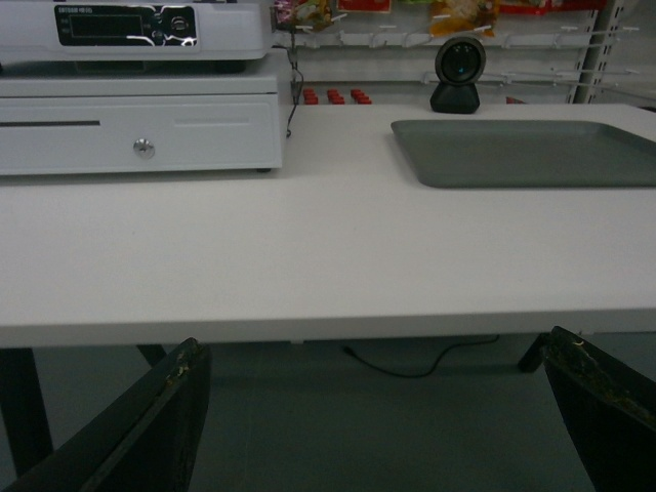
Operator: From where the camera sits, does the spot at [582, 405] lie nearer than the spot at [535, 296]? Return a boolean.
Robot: true
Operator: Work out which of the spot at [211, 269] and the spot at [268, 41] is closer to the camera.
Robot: the spot at [211, 269]
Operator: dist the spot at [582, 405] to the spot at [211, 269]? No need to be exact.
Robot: about 11 in
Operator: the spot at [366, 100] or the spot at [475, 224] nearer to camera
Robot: the spot at [475, 224]
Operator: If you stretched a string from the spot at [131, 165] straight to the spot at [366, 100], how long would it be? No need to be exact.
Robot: about 31 in
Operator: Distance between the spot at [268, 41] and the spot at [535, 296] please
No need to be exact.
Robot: about 16 in
